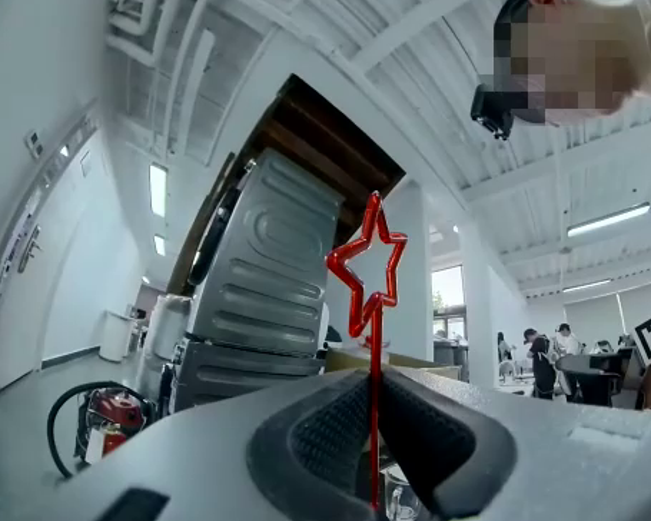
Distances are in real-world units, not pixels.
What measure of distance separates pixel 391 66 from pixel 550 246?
3.422 m

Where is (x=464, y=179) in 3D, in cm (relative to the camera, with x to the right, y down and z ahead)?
(142.5, -87.5, 188.4)

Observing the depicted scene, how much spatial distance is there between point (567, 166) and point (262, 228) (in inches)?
97.49

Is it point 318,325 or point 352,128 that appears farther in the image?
point 352,128

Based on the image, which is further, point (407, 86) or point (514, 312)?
point (514, 312)

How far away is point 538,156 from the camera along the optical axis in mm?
1290

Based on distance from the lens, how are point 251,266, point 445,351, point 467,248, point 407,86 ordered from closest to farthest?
point 251,266, point 407,86, point 445,351, point 467,248

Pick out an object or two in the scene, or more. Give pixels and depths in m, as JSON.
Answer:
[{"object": "star stick", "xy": [366, 266], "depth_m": 2.038}]

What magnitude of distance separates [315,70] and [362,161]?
2.727 feet

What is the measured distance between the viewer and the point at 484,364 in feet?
5.029

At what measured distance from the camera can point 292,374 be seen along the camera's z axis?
793mm

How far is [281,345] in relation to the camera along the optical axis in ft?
2.629

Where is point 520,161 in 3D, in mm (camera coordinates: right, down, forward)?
(1804, -987, 1422)

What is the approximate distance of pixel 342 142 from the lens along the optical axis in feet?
5.376

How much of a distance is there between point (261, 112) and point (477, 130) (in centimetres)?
176.3

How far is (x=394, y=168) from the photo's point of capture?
1.942 meters

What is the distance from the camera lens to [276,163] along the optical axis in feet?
3.195

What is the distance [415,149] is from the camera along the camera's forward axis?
4.893ft
